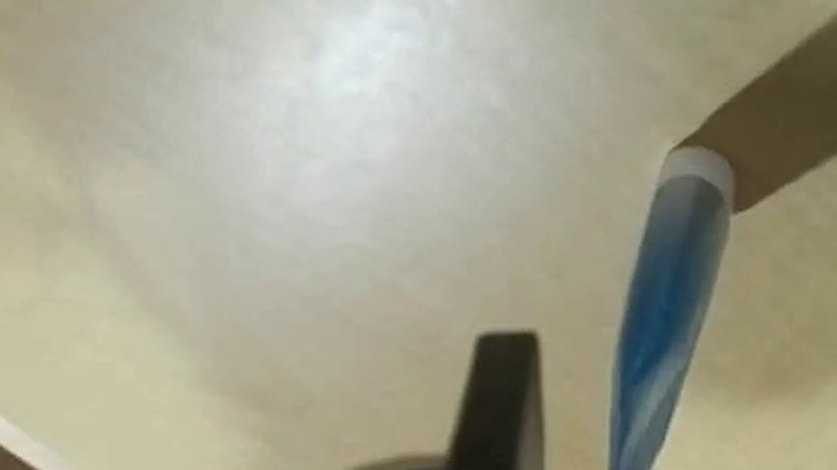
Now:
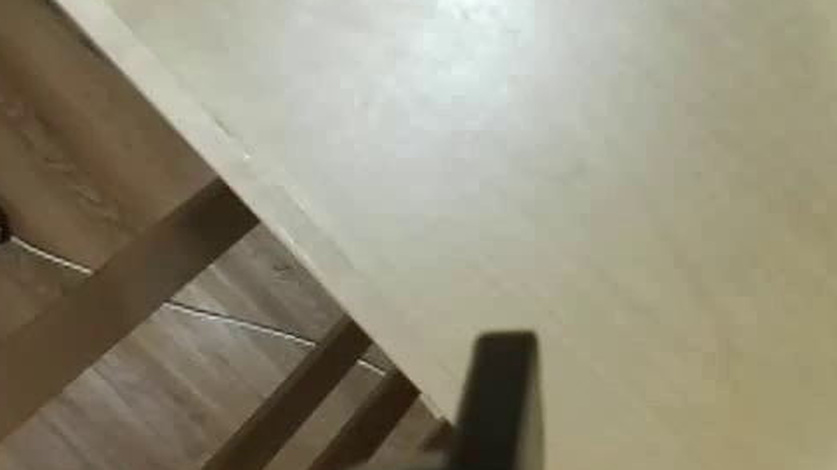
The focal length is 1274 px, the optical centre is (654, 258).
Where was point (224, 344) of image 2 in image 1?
hidden
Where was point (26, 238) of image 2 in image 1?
out of view
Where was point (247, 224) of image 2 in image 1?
hidden
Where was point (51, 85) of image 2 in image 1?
out of view
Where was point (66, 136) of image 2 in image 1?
out of view
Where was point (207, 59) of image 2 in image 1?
out of view
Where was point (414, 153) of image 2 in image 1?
[161, 407]
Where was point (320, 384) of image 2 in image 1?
out of view
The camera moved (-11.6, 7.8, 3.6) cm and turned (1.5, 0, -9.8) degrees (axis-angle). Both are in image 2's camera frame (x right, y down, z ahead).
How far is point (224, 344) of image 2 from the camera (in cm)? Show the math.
Same point in image 1: hidden, so can't triangulate
Depth by eye ≈ 164.6 cm
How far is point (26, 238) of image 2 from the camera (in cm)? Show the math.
Same point in image 1: out of view, so can't triangulate
Depth by eye ≈ 162.2 cm
